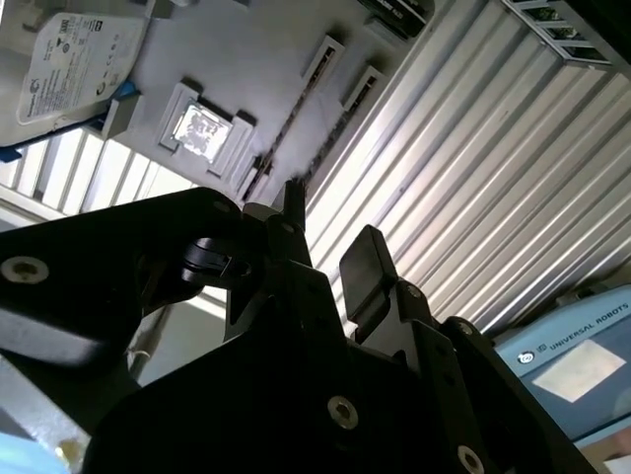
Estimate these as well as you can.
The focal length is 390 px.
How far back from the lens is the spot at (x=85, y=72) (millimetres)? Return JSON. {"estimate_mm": 229}
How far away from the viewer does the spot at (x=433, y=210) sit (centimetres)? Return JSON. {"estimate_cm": 36.0}
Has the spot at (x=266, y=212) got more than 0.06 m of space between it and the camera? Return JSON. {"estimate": true}
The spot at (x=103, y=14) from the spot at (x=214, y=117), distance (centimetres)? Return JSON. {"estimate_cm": 9.9}
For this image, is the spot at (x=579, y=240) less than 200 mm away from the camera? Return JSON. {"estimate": false}
